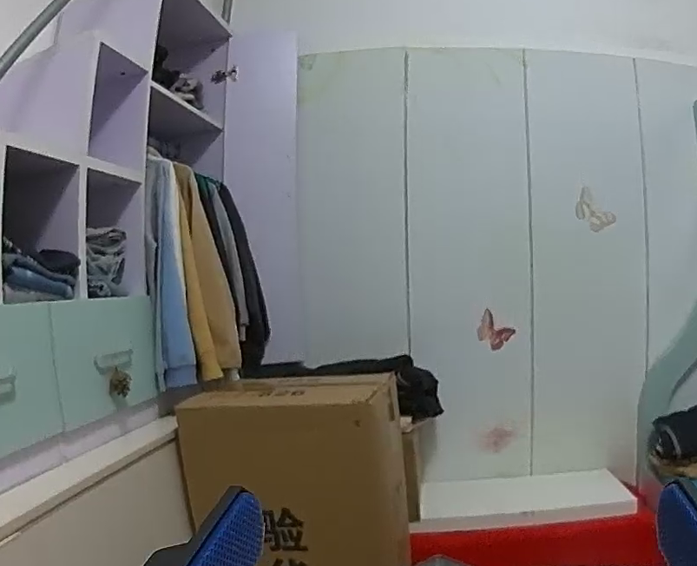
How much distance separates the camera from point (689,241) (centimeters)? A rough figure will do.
Point (689,241) sits about 155 centimeters away.
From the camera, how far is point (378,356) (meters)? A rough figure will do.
About 1.73 meters from the camera.
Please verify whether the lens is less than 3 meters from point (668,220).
yep
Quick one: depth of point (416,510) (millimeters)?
I'd say 1384 millimeters.
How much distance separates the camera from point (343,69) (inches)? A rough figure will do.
Approximately 70 inches.
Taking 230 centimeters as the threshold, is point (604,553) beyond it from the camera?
nope
